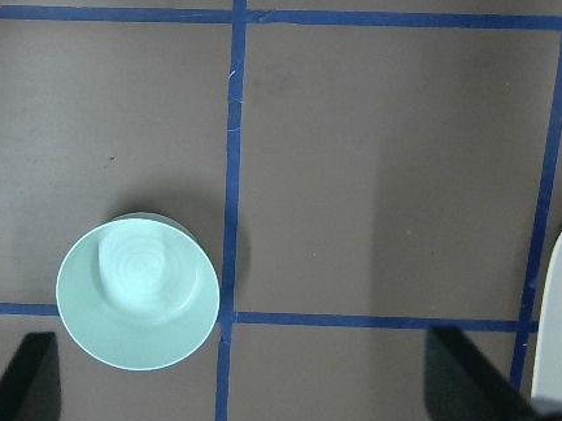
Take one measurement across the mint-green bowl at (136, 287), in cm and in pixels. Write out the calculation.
Actual size ≈ 11.6 cm
Opposite edges: (103, 224), (172, 363)
Size in pixels = √((172 - 103)² + (363 - 224)²) = 155 px
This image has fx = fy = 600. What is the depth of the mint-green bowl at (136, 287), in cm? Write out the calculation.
Depth = focal length × actual size / size in pixels = 600 × 11.6 / 155 = 44.9 cm
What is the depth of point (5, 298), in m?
0.492
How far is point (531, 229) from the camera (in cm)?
46.3
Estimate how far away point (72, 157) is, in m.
0.464
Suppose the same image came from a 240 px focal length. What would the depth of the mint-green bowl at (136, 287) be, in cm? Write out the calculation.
Depth = focal length × actual size / size in pixels = 240 × 11.6 / 155 = 18.0 cm
